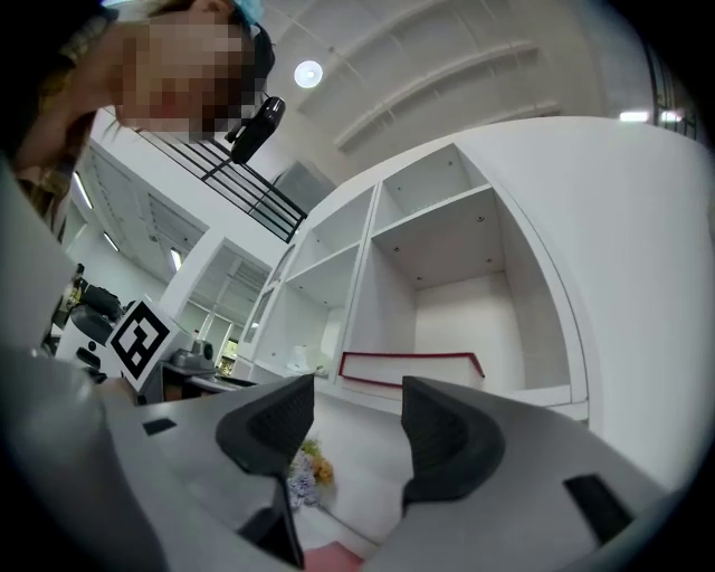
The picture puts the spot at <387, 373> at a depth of 18.2 centimeters.
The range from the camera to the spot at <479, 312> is 34.7 centimeters.
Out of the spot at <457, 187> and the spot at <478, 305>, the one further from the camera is the spot at <457, 187>.
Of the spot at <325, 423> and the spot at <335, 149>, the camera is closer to the spot at <325, 423>.
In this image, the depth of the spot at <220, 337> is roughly 471.1 centimeters.
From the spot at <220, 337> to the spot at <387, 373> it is 670.7 centimeters.
